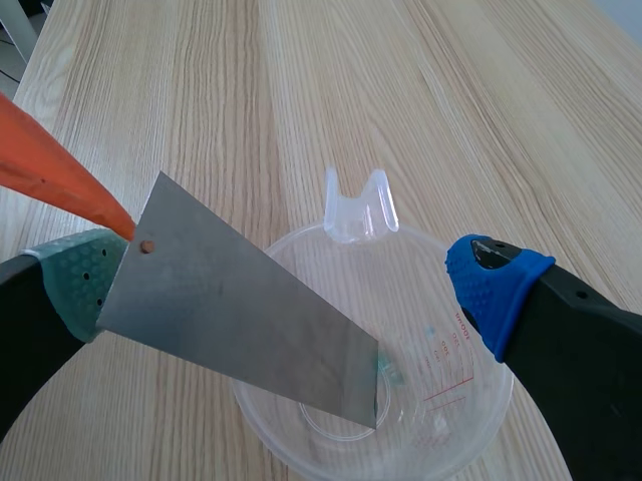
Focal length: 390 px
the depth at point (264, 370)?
The camera is 128 mm from point (264, 370).

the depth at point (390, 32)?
The camera is 395 mm from point (390, 32).

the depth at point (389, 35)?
The camera is 391 mm from point (389, 35).

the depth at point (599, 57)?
The camera is 390 mm from point (599, 57).

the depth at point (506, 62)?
The camera is 376 mm from point (506, 62).

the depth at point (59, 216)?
The camera is 250 mm from point (59, 216).

